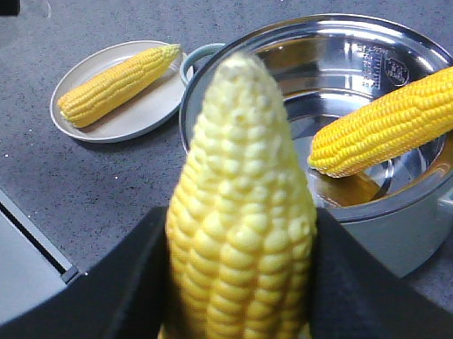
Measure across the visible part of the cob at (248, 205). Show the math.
Actual span ≈ 3.4 cm
Endpoints: (170, 202), (315, 208)
Span in the image = √((315 - 170)² + (208 - 202)²) = 145 px
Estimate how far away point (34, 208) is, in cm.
49.0
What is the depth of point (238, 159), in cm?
8.8
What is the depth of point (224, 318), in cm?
9.4
